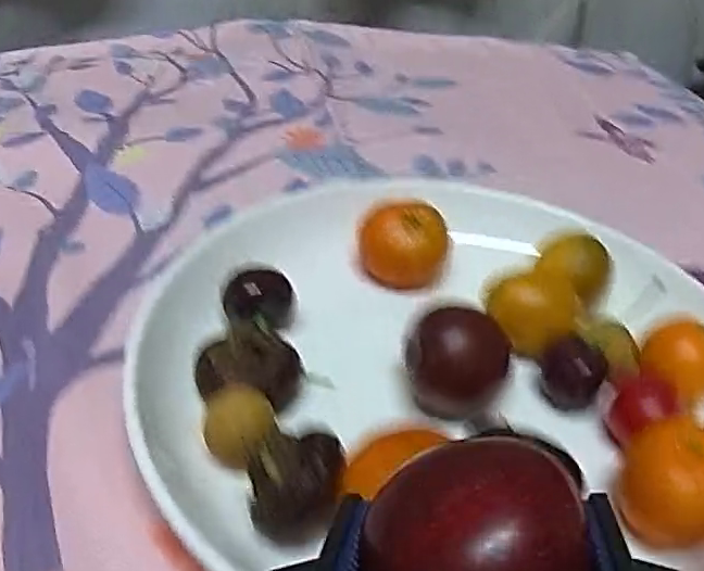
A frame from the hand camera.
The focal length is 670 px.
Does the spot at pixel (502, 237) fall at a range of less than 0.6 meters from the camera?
Yep
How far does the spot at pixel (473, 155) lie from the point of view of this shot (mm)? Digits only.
440
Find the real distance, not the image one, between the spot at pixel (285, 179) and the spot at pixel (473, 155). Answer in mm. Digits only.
134
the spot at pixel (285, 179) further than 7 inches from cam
Yep
